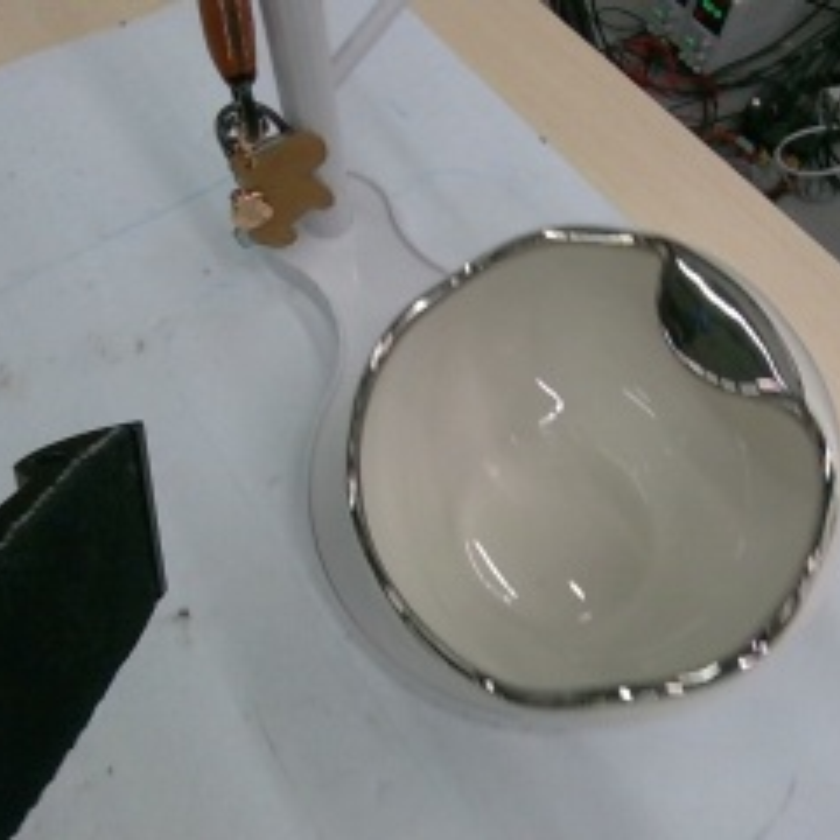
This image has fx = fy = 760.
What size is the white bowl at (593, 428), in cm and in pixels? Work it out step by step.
Physical span: about 12.2 cm
Edges: (351, 469), (834, 469)
Span in the image = 834 - 351 = 483 px
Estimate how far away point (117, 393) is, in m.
0.302
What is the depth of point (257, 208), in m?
0.276
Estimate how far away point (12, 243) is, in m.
0.335
